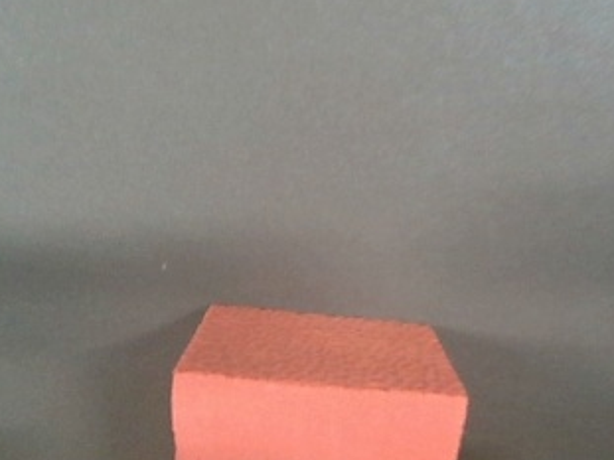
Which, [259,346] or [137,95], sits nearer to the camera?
[259,346]

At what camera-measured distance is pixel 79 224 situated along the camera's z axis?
0.202 meters

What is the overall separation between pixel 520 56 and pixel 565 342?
3.04 inches

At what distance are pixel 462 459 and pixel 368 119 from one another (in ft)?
0.312

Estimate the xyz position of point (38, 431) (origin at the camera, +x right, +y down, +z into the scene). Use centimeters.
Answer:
(-7.0, 5.3, 21.0)

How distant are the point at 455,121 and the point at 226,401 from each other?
94 mm

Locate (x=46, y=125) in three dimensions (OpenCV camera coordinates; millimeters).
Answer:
(-65, -26, 199)

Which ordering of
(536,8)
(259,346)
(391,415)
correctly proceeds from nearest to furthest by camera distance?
(391,415), (259,346), (536,8)

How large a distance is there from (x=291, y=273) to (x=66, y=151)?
0.065 m

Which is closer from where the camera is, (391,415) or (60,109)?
(391,415)

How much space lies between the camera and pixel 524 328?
7.93 inches

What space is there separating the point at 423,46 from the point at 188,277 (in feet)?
0.279

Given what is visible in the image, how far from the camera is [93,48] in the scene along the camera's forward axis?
0.197m

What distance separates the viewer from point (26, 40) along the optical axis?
19.7cm

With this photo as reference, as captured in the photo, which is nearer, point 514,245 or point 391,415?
point 391,415

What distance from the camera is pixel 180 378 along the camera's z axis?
5.77 inches

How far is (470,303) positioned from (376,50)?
7.1 cm

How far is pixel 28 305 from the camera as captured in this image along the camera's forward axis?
0.206 metres

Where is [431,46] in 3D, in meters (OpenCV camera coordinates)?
(0.032, -0.047, 0.194)

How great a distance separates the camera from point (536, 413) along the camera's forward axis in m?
0.203

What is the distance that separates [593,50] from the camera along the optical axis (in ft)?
0.630

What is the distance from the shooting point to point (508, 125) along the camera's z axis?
7.69 inches

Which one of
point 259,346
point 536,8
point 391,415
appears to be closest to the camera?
point 391,415
